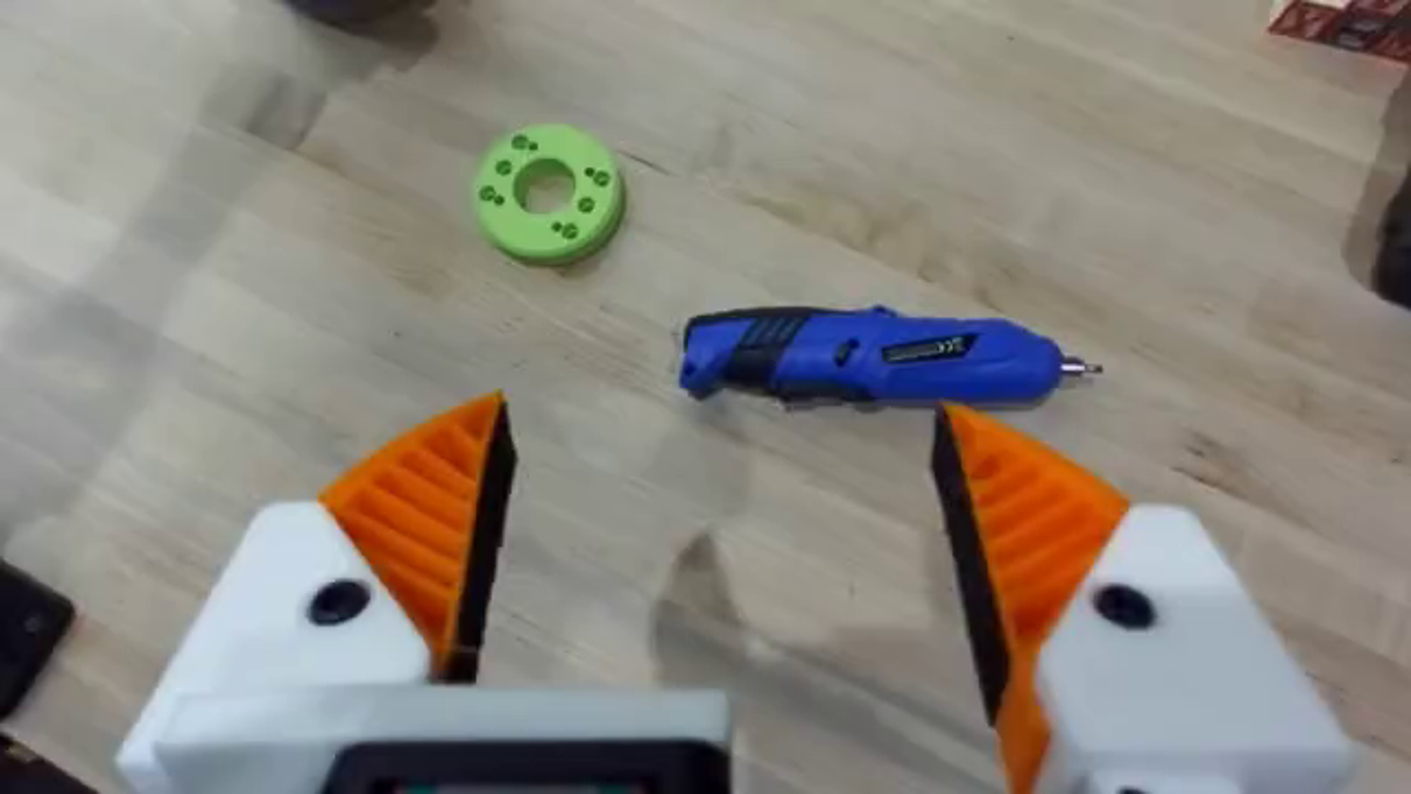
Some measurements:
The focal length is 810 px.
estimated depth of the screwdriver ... 42.2 centimeters
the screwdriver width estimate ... 5.2 centimeters
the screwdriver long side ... 22.1 centimeters
